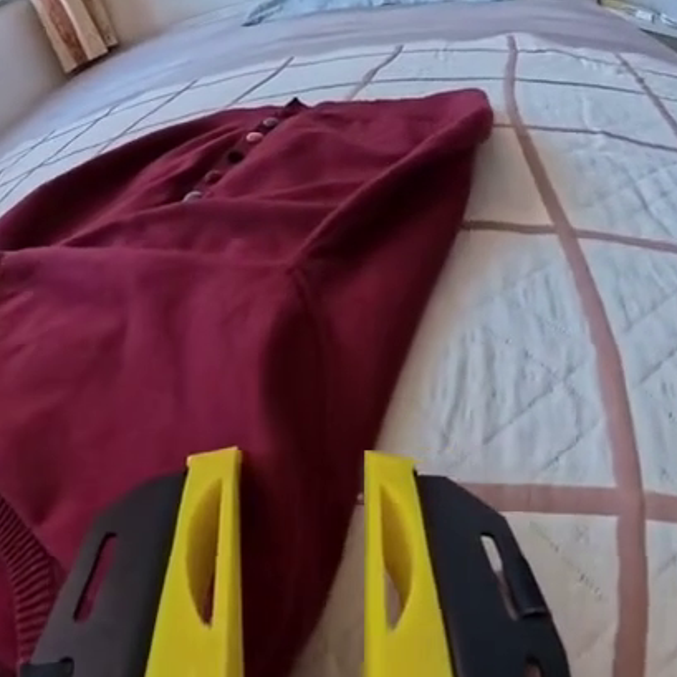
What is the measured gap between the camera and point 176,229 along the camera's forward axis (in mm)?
380

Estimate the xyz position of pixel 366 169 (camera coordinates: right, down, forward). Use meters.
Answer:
(0.025, -0.151, 0.417)

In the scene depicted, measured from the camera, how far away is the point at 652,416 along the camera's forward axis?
0.21 meters

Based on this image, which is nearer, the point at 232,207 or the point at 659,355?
the point at 659,355

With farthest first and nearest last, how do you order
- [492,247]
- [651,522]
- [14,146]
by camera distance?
[14,146] → [492,247] → [651,522]

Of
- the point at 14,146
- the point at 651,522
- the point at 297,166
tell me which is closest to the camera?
the point at 651,522

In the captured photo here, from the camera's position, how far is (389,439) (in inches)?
8.76

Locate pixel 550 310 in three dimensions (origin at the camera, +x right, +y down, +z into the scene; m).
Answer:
(0.126, -0.024, 0.272)

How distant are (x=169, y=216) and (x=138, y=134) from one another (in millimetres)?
467

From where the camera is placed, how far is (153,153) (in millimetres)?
552

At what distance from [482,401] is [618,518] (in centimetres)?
8.7

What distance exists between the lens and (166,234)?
1.242ft

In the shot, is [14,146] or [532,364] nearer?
[532,364]

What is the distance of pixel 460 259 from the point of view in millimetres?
318

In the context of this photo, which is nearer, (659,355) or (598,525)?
(598,525)

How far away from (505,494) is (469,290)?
0.459ft

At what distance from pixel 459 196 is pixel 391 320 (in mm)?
154

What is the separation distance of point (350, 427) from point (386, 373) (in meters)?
0.04

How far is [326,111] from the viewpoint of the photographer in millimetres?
558

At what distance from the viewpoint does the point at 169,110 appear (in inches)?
32.08

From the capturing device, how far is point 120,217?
41.0cm

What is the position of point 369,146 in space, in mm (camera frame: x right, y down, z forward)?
(31, -191, 458)

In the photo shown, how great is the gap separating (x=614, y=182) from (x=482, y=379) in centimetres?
28.5
